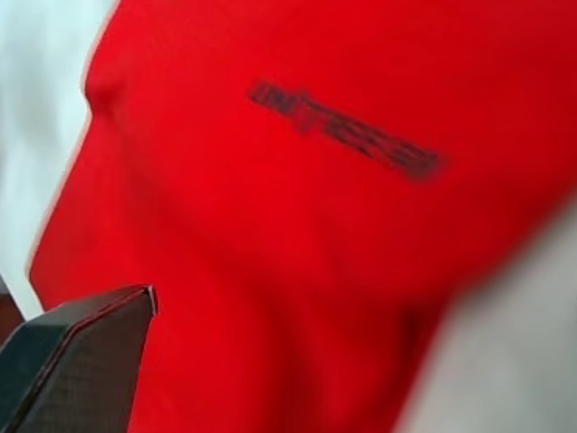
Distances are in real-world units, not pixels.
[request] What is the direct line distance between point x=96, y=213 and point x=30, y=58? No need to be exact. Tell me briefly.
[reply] It comes to 17 cm.
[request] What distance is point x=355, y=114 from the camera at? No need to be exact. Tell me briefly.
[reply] Somewhere near 12 cm.
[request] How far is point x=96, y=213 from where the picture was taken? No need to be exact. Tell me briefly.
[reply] Roughly 23 cm.
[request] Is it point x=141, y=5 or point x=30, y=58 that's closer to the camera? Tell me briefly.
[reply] I'd say point x=141, y=5.
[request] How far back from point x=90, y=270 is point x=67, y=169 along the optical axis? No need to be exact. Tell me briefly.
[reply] 4 cm behind.
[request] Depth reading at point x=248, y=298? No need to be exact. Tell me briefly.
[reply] About 14 cm.
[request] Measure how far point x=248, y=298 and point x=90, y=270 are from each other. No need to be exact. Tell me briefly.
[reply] Close to 11 cm.
